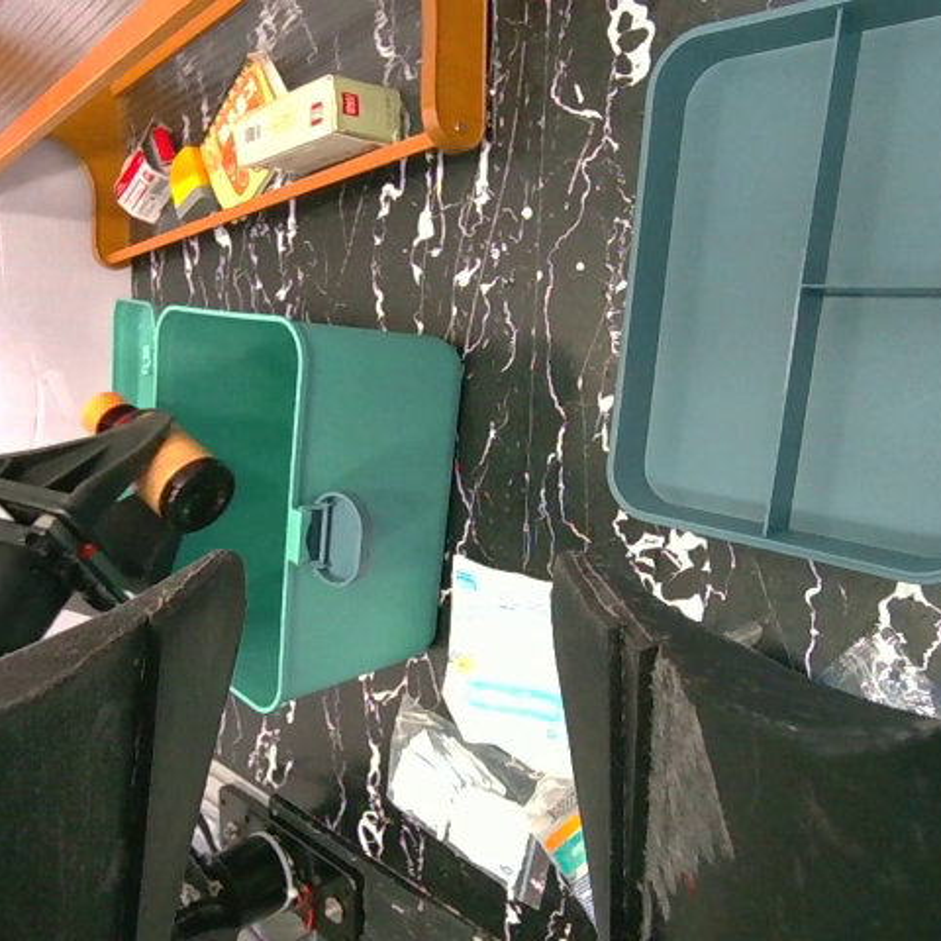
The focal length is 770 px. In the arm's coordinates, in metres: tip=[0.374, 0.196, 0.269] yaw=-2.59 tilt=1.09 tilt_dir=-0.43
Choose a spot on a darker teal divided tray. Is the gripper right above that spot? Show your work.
Darker teal divided tray: at (853, 161)
Spot straight below the gripper: (842, 497)
Gap right in the image ≈ 0.002 m
Gap up in the image ≈ 0.137 m
Image right, in the arm's axes = (cos(yaw), sin(yaw)) = (cos(-2.59), sin(-2.59)) = (-0.852, -0.524)
Image up, in the arm's axes = (-sin(yaw), cos(yaw)) = (0.524, -0.852)
Move = gap right × image right + gap up × image up = 0.002 × (-0.852, -0.524) + 0.137 × (0.524, -0.852) = (0.070, -0.118) m
New position = tip + move = (0.374, 0.196) + (0.070, -0.118) = (0.444, 0.078) m
Length of the move = √(0.070² + (-0.118)²) = 0.137 m
Lined up (within 0.02 m)? 0.137 ≥ 0.02, so no
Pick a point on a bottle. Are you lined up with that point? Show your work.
Bottle: at (187, 485)
Spot straight below the gripper: (842, 497)
Gap right in the image ≈ -0.276 m
Gap up in the image ≈ 0.000 m
Image right, in the arm's axes = (cos(yaw), sin(yaw)) = (cos(-2.59), sin(-2.59)) = (-0.852, -0.524)
Image up, in the arm's axes = (-sin(yaw), cos(yaw)) = (0.524, -0.852)
Move = gap right × image right + gap up × image up = -0.276 × (-0.852, -0.524) + 0.000 × (0.524, -0.852) = (0.235, 0.145) m
New position = tip + move = (0.374, 0.196) + (0.235, 0.145) = (0.609, 0.341) m
Length of the move = √(0.235² + 0.145²) = 0.276 m
Lined up (within 0.02 m)? 0.276 ≥ 0.02, so no
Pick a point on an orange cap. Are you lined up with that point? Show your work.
Orange cap: at (104, 402)
Spot straight below the gripper: (842, 497)
Gap right in the image ≈ -0.343 m
Gap up in the image ≈ 0.046 m
Image right, in the arm's axes = (cos(yaw), sin(yaw)) = (cos(-2.59), sin(-2.59)) = (-0.852, -0.524)
Image up, in the arm's axes = (-sin(yaw), cos(yaw)) = (0.524, -0.852)
Move = gap right × image right + gap up × image up = -0.343 × (-0.852, -0.524) + 0.046 × (0.524, -0.852) = (0.316, 0.141) m
New position = tip + move = (0.374, 0.196) + (0.316, 0.141) = (0.690, 0.337) m
Length of the move = √(0.316² + 0.141²) = 0.346 m
Lined up (within 0.02 m)? 0.346 ≥ 0.02, so no
